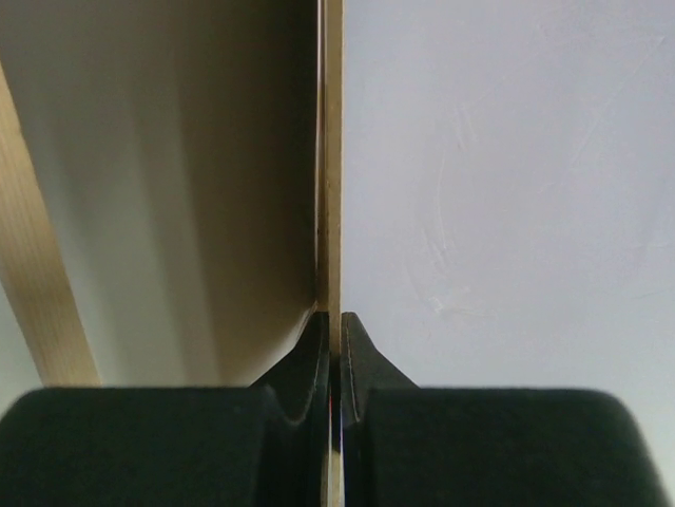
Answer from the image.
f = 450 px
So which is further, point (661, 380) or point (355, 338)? Point (661, 380)
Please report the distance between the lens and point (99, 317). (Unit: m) Approximately 0.148 m
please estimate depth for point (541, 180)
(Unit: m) Approximately 0.536 m
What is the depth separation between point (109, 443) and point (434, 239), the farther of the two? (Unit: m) Approximately 0.552 m
